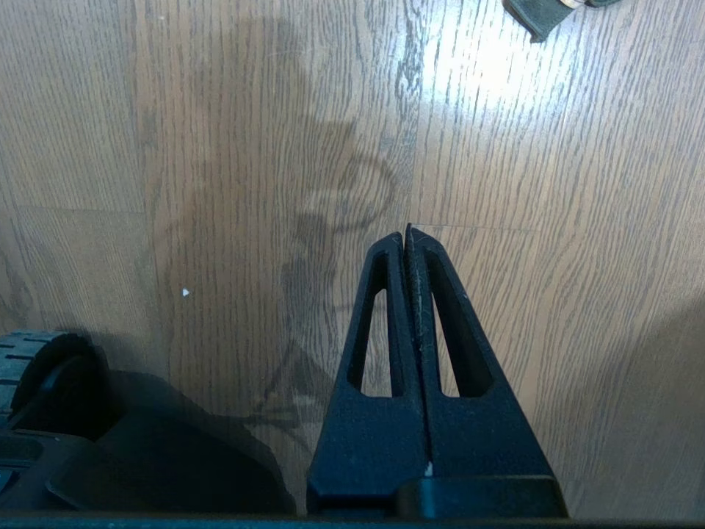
- the spot at (685, 181) depth value: 0.419 metres
- depth reading for the spot at (568, 438): 0.534 metres
- lens-to-spot at (477, 132) distance: 0.411 metres
